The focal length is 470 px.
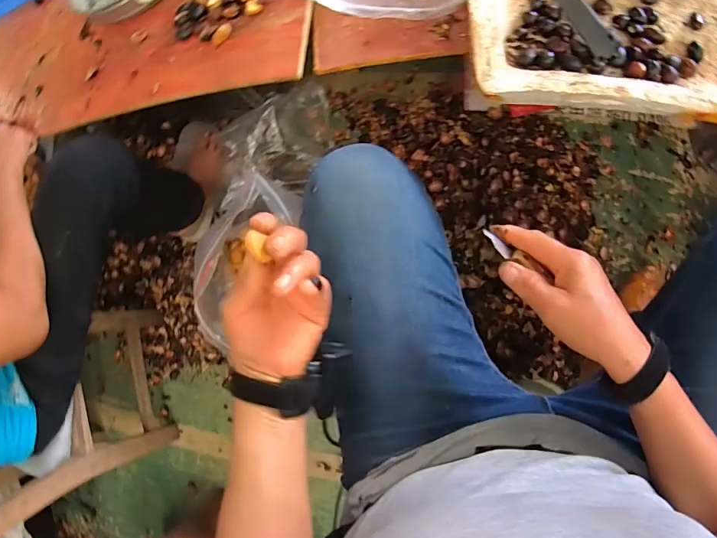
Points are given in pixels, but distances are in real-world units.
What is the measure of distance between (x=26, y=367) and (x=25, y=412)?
73 millimetres

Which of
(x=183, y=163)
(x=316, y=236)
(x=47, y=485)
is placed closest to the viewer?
(x=316, y=236)

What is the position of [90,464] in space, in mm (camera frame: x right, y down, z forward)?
(-469, 318, 664)

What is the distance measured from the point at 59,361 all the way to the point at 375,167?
1.649 ft

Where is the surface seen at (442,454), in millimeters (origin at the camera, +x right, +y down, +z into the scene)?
(75, 163, 390)

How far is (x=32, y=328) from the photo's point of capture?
434mm

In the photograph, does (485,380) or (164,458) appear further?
(164,458)

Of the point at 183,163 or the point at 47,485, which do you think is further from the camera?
the point at 183,163

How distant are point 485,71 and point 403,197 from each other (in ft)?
0.524

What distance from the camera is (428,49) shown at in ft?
1.641

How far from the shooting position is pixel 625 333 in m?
0.307

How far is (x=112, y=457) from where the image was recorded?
72.3 centimetres

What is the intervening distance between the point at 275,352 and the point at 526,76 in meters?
0.359

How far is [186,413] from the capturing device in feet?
3.082

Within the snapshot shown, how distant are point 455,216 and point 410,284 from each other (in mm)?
384

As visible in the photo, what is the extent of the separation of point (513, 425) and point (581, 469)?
8.3cm

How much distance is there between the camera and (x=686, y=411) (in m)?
0.291

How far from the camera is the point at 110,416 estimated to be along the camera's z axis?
992 millimetres

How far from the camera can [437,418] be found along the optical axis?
43.5 cm

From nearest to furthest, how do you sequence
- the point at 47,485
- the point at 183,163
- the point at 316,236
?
the point at 316,236
the point at 47,485
the point at 183,163

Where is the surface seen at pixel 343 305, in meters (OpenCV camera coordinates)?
(-0.014, 0.034, 0.441)

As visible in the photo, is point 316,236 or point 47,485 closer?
point 316,236

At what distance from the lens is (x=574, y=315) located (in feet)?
1.038
